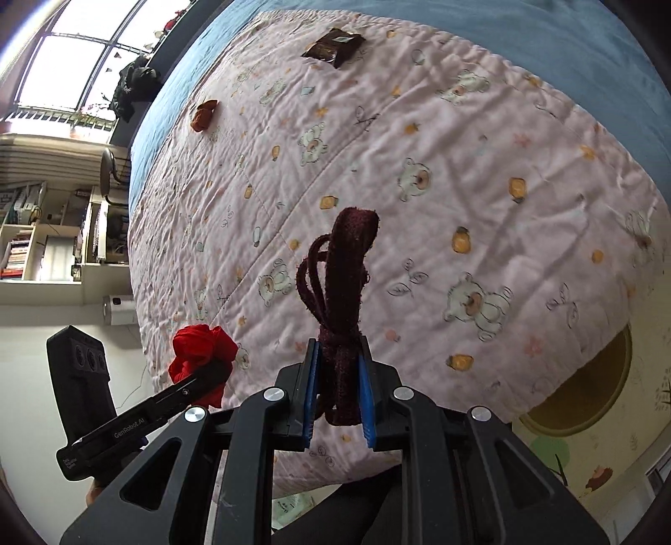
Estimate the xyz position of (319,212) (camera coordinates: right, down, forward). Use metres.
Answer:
(-0.015, -0.076, 0.275)

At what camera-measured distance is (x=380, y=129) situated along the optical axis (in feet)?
0.765

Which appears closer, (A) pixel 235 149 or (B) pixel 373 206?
(B) pixel 373 206

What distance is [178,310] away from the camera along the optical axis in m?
0.467

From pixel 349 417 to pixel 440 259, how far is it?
15.4 cm

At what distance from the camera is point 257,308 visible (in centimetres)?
32.8

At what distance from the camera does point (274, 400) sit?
7.4 centimetres

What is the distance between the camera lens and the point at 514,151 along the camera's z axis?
16.1 cm

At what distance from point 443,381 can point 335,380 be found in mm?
143

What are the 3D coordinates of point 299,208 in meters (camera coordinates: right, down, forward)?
(-0.040, -0.085, 0.292)

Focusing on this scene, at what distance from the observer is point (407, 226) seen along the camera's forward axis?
22.0 centimetres

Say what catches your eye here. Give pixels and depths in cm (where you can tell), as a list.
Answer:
- round tan mat (587, 397)
- small rust-brown scrap (204, 113): 43.9 cm
- window (84, 50)
- knotted dark maroon strip (344, 293): 9.2 cm

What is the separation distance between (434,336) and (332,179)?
0.191 meters

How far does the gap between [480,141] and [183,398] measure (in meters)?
0.317

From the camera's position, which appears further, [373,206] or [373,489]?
[373,489]

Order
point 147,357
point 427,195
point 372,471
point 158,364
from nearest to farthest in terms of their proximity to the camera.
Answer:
1. point 427,195
2. point 372,471
3. point 158,364
4. point 147,357

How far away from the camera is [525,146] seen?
15.5 centimetres

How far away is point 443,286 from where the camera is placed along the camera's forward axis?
0.665ft
